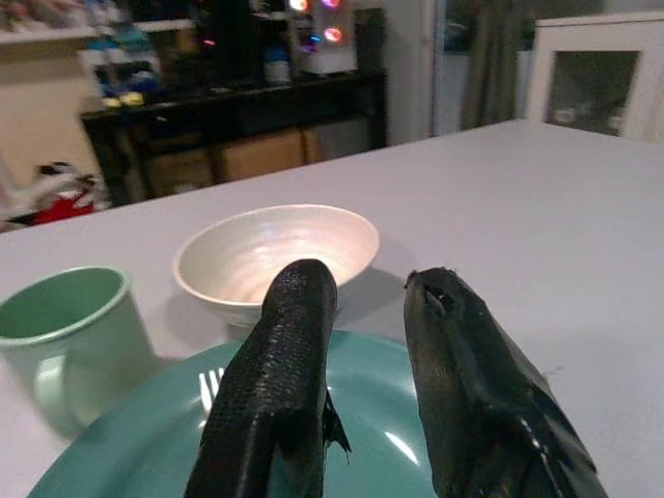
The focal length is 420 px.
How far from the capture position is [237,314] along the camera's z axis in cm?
27.1

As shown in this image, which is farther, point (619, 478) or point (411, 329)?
point (619, 478)

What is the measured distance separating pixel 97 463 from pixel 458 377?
22.3 cm

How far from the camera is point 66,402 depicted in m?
0.223

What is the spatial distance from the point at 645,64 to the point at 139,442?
1.095 m

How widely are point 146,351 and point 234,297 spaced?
84 millimetres

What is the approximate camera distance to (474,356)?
65 millimetres

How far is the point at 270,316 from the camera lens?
7.4 cm

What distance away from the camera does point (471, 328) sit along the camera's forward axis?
71mm

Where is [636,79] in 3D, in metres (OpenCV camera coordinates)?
(0.630, -0.357, 0.887)

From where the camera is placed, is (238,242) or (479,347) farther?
(238,242)

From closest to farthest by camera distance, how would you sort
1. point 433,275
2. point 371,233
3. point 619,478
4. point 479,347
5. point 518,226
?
point 479,347 < point 433,275 < point 619,478 < point 371,233 < point 518,226

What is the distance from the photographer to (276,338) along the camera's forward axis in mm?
67

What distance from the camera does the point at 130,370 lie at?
25.7cm

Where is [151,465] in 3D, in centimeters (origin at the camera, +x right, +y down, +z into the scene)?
(-9.7, 11.3, 22.2)

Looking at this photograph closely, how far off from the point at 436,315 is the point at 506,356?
16 mm

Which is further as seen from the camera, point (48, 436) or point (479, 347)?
point (48, 436)

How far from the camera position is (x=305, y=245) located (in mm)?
372

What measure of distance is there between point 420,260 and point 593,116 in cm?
88.1

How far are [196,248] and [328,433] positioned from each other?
0.276 metres

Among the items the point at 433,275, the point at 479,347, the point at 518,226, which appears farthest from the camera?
the point at 518,226

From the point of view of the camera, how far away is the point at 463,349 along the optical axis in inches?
2.65

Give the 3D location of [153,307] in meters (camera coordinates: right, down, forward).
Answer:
(-0.158, 0.050, 0.365)
